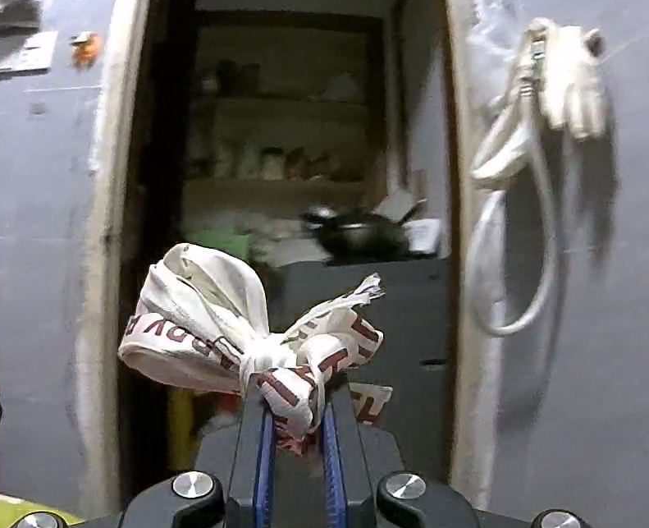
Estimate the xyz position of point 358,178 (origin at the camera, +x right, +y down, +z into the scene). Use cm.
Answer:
(15.3, -37.3, 218.9)

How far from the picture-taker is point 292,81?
86.97 inches

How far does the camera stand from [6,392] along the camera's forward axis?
77.7 centimetres

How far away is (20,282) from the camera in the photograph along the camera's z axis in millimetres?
798

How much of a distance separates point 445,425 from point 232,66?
1.85 metres

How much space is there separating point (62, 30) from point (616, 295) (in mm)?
1103

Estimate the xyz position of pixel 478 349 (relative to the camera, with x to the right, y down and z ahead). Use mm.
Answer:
(290, 159, 908)

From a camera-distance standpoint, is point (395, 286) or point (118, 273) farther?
point (395, 286)

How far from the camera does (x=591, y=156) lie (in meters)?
0.74

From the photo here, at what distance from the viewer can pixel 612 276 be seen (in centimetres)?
68.3

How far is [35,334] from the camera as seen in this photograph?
79.7 centimetres

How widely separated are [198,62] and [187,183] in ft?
1.98

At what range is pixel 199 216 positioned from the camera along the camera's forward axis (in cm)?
208.4

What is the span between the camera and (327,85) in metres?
2.21

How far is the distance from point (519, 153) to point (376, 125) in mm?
1452

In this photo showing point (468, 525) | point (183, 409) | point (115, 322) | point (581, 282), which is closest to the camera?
point (468, 525)

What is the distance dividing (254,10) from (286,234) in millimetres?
1077

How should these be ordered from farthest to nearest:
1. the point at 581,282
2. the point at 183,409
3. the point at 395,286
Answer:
the point at 183,409 → the point at 395,286 → the point at 581,282

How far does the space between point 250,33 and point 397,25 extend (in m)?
0.69

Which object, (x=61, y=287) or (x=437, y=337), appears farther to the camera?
(x=437, y=337)

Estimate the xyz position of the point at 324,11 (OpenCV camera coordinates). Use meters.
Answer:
(0.015, -1.191, 2.183)

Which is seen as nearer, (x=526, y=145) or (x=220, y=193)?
(x=526, y=145)

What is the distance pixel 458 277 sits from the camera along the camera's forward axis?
974 millimetres
